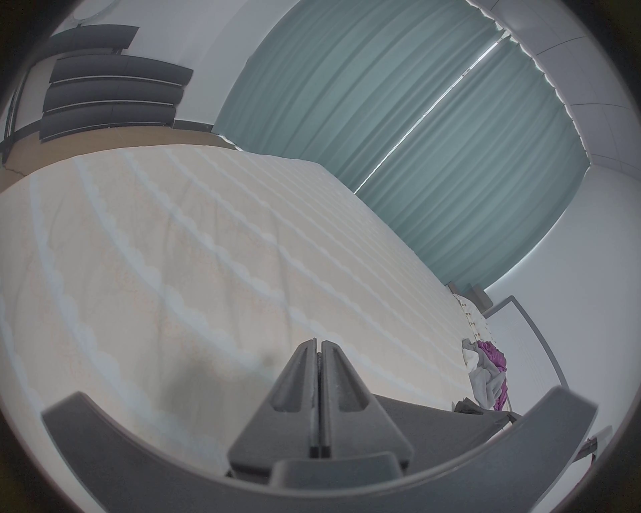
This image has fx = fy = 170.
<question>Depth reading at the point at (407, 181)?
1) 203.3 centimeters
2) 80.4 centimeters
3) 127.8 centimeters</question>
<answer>3</answer>
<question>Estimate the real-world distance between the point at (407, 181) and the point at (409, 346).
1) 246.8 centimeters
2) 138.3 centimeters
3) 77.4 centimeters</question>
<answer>2</answer>
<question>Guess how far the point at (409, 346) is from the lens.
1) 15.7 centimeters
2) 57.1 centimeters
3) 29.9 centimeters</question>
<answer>3</answer>
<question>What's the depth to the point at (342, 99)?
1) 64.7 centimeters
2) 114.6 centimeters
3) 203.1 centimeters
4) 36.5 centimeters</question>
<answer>2</answer>
